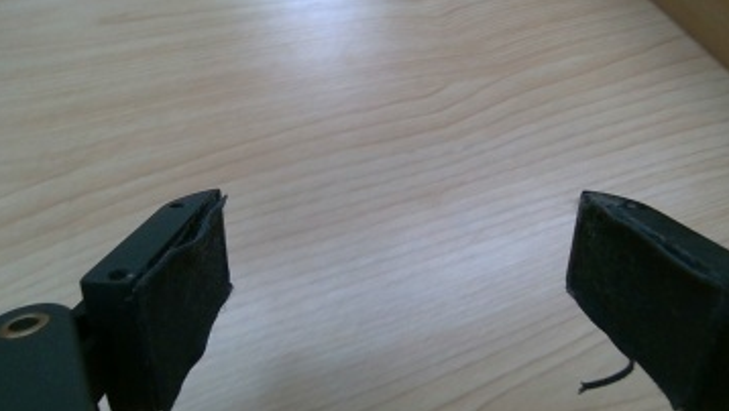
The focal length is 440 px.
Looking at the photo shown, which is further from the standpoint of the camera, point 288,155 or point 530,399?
point 288,155

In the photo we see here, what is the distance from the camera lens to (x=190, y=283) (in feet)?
0.265

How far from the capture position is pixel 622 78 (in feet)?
0.698

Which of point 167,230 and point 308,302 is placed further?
point 308,302

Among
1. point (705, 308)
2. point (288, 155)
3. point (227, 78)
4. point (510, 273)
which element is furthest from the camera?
point (227, 78)

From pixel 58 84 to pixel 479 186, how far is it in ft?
0.646

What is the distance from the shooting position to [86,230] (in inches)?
6.52

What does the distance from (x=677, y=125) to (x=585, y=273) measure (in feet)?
0.480

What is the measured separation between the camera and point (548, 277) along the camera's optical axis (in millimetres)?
162

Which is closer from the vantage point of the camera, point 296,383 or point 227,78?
point 296,383

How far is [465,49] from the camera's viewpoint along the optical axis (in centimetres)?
21.9

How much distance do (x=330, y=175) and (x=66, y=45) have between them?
0.503 feet

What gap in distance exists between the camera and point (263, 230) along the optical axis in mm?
168

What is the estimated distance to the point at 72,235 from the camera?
0.540ft

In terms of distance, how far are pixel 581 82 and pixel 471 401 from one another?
0.155 metres

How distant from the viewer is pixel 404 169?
0.183m

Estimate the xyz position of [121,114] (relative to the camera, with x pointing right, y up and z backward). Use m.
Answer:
(-0.108, 0.040, -0.194)

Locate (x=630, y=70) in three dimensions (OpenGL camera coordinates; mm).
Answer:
(128, 65, -215)

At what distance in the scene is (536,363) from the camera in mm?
147

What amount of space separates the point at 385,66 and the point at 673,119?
0.132 metres

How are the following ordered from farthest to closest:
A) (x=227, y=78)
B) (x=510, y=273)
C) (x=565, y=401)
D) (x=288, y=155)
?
(x=227, y=78)
(x=288, y=155)
(x=510, y=273)
(x=565, y=401)

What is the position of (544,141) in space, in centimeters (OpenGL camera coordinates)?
(7.8, 2.8, -19.3)

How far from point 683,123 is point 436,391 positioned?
16.4 cm
